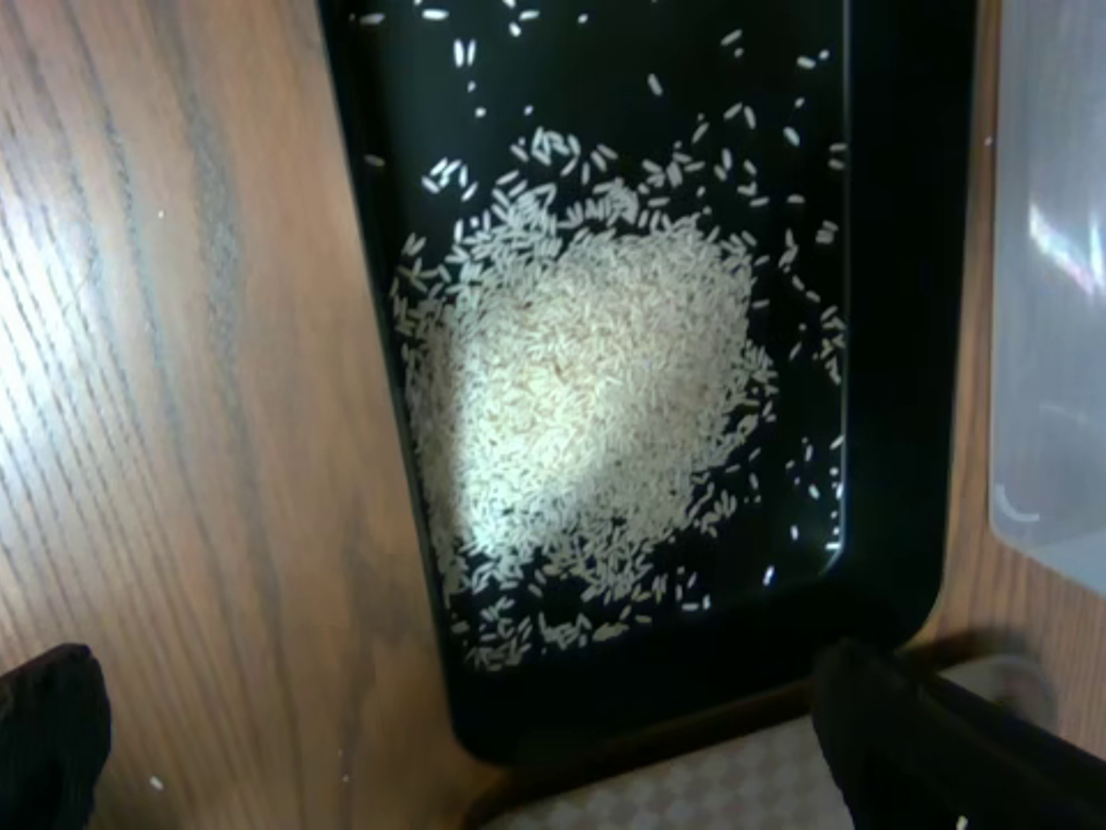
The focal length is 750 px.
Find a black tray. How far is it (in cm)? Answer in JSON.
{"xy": [533, 711], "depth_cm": 28.0}
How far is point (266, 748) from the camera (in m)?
0.275
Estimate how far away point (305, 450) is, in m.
0.247
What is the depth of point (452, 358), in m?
0.246
